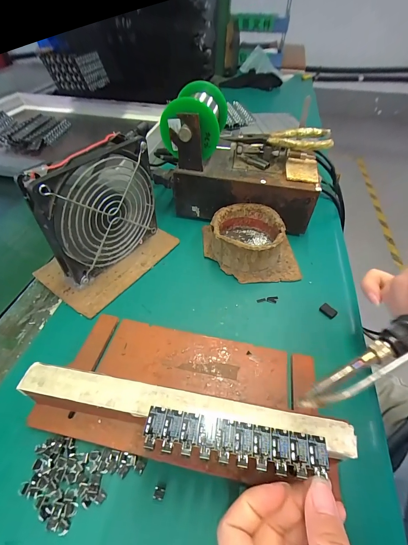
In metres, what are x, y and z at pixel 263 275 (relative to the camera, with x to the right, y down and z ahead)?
(0.067, 0.004, 0.302)

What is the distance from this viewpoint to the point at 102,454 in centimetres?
18.3

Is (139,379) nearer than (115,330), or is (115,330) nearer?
(139,379)

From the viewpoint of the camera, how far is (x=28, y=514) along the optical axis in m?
0.163

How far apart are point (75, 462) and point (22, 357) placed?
0.347ft

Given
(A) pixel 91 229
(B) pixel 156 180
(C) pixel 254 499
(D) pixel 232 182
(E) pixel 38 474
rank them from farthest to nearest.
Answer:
(B) pixel 156 180 → (D) pixel 232 182 → (A) pixel 91 229 → (E) pixel 38 474 → (C) pixel 254 499

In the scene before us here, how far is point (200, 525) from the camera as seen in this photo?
16.3cm

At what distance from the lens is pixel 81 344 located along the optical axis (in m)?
0.237

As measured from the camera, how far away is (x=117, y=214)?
273 millimetres

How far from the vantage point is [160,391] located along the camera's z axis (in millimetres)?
180

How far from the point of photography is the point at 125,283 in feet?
0.952

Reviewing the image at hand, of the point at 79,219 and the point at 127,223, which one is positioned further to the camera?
the point at 127,223

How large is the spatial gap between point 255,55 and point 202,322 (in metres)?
1.525

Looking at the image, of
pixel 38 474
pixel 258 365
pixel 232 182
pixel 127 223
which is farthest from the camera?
pixel 232 182

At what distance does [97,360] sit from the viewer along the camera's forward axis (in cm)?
22.8

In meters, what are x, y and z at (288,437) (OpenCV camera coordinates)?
(0.052, 0.100, 0.162)

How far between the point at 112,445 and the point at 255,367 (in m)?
0.122

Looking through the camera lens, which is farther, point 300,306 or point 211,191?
point 211,191

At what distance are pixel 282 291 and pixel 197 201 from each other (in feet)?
0.523

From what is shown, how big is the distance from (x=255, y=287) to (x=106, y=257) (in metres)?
0.166

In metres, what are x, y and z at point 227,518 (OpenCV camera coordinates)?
(0.013, 0.133, 0.144)

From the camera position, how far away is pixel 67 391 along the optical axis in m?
0.178

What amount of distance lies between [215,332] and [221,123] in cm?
27.5
